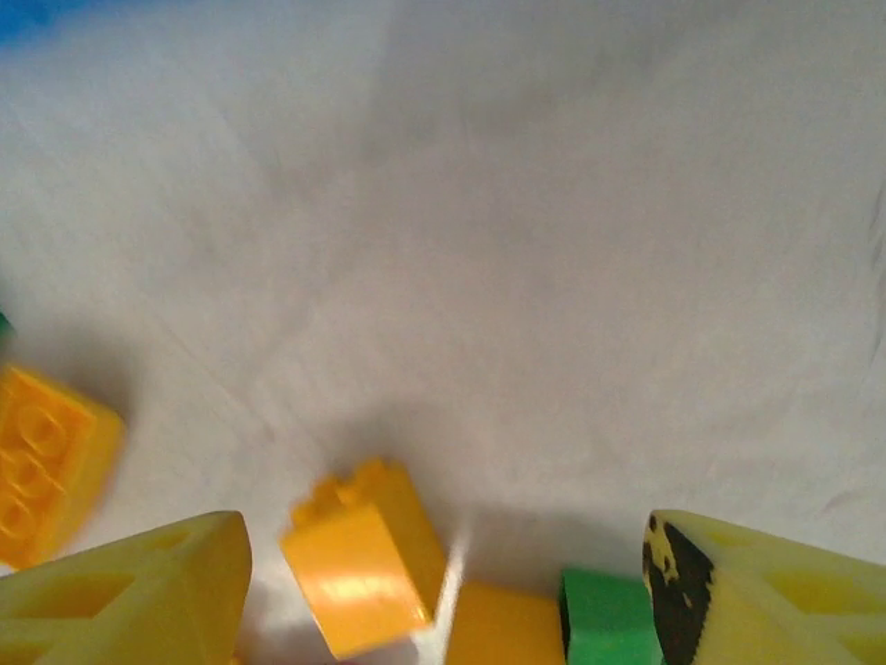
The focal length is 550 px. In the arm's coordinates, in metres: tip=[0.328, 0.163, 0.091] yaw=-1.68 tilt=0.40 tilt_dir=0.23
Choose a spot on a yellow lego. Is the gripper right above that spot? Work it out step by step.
Yellow lego: pixel (363, 554)
Going straight down, the gripper lands at: (479, 426)
Offset right in the picture: about -0.030 m
Offset up in the picture: about -0.029 m
Picture right, in the arm's axes = (cos(yaw), sin(yaw)) = (cos(-1.68), sin(-1.68)) = (-0.109, -0.994)
Picture up, in the arm's axes = (-sin(yaw), cos(yaw)) = (0.994, -0.109)
Move = offset right * picture right + offset up * picture up = -0.030 * (-0.109, -0.994) + (-0.029) * (0.994, -0.109) = (-0.026, 0.033) m
New position = tip + move = (0.328, 0.163) + (-0.026, 0.033) = (0.302, 0.196) m
Distance to move = sqrt((-0.026)^2 + 0.033^2) = 0.042 m
Lined up (within 0.02 m)? 0.042 >= 0.02, so no
